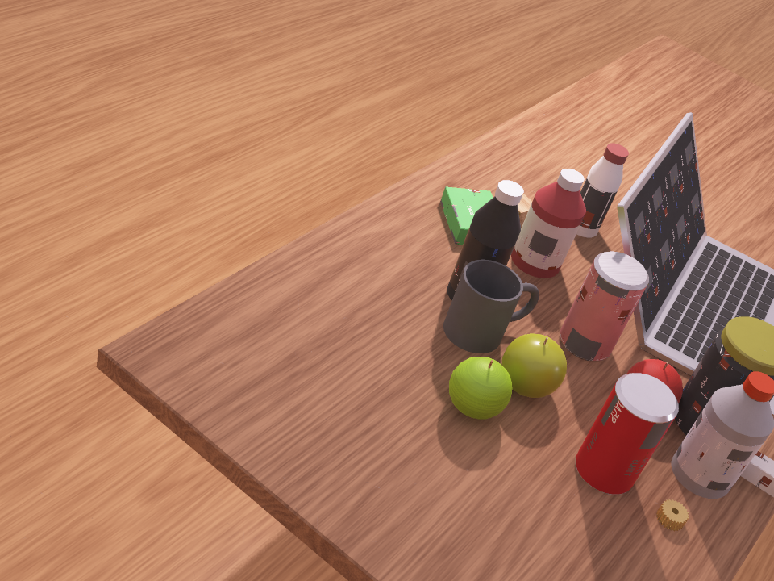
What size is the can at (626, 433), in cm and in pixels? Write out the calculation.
Real span: about 13.1 cm
Opposite edges: (595, 488), (657, 379)
Apparent span = sqrt((657 - 595)^2 + (488 - 379)^2) = 125 px
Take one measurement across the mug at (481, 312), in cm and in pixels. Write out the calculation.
Real span: about 10.8 cm
Opposite edges: (458, 346), (511, 270)
Apparent span = sqrt((511 - 458)^2 + (346 - 270)^2) = 93 px
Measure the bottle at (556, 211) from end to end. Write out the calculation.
Real span: about 14.7 cm
Opposite edges: (529, 275), (574, 170)
Apparent span = sqrt((574 - 529)^2 + (275 - 170)^2) = 114 px
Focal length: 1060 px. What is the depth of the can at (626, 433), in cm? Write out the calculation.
Depth = focal length * real span / apparent span = 1060 * 13.1 / 125 = 111.1 cm
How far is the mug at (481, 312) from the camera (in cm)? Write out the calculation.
Depth = focal length * real span / apparent span = 1060 * 10.8 / 93 = 123.1 cm
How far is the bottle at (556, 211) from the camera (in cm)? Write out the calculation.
Depth = focal length * real span / apparent span = 1060 * 14.7 / 114 = 136.7 cm
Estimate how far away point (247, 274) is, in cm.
122.4
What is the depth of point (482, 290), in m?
1.244
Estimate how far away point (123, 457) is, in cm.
175.7
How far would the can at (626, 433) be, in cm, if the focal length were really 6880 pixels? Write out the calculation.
Depth = focal length * real span / apparent span = 6880 * 13.1 / 125 = 721.0 cm
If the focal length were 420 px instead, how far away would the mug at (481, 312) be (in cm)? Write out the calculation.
Depth = focal length * real span / apparent span = 420 * 10.8 / 93 = 48.8 cm
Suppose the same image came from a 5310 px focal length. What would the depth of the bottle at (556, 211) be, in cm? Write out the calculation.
Depth = focal length * real span / apparent span = 5310 * 14.7 / 114 = 684.7 cm
